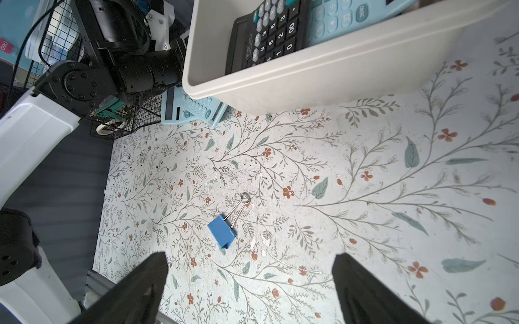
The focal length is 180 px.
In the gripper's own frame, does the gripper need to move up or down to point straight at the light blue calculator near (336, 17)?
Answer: In the end effector's frame, pointing straight at the light blue calculator near (336, 17) requires the gripper to move up.
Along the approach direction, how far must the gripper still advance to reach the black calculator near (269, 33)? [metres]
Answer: It's 0.221 metres.
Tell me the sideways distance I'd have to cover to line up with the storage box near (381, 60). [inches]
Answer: About 4.2 inches right, I think.
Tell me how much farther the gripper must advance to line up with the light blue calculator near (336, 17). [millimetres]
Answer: 189 millimetres.
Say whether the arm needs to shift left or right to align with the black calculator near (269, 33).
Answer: Right!
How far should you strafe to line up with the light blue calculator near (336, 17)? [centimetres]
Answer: 9.4 centimetres right to line up with the light blue calculator near (336, 17).
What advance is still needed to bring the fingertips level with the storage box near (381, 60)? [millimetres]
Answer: Around 110 millimetres forward.
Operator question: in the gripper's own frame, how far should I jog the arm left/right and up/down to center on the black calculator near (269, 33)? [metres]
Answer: The alignment correction needed for the black calculator near (269, 33) in the gripper frame is 0.021 metres right and 0.119 metres up.
